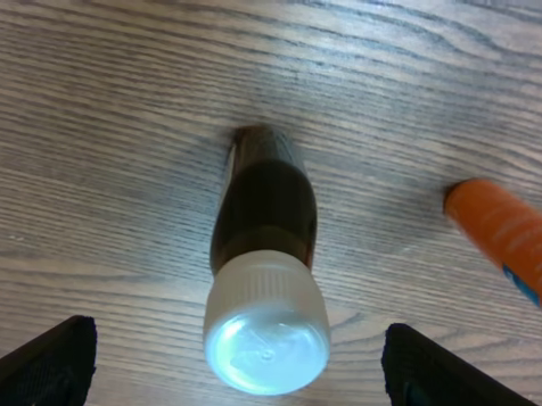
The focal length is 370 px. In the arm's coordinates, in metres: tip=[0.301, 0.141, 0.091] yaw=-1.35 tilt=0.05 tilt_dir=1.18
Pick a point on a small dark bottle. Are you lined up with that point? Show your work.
Small dark bottle: at (263, 216)
Going straight down, the gripper lands at: (234, 336)
Error right in the image: about 0.006 m
Error up in the image: about 0.023 m
Image right, in the arm's axes = (cos(yaw), sin(yaw)) = (cos(-1.35), sin(-1.35)) = (0.219, -0.976)
Image up, in the arm's axes = (-sin(yaw), cos(yaw)) = (0.976, 0.219)
Move = error right * image right + error up * image up = 0.006 * (0.219, -0.976) + 0.023 * (0.976, 0.219) = (0.024, -0.001) m
Target = tip + move = (0.301, 0.141) + (0.024, -0.001) = (0.325, 0.140) m
Distance to move = sqrt(0.024^2 + (-0.001)^2) = 0.024 m
Lined up (within 0.02 m)? 0.024 >= 0.02, so no
